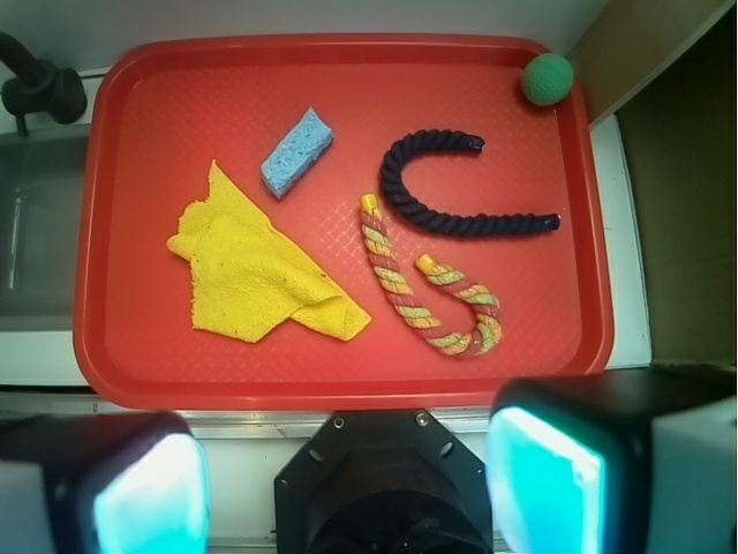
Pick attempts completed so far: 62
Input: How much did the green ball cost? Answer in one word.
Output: Unknown
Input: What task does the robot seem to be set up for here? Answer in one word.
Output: Sorting
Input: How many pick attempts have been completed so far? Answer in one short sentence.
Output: 62 pick attempts have been completed so far.
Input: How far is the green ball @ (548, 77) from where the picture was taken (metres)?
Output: 0.280
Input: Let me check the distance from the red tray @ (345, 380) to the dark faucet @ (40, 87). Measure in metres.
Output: 0.328
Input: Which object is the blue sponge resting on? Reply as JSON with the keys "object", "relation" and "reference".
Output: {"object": "blue sponge", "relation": "on", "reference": "red tray"}
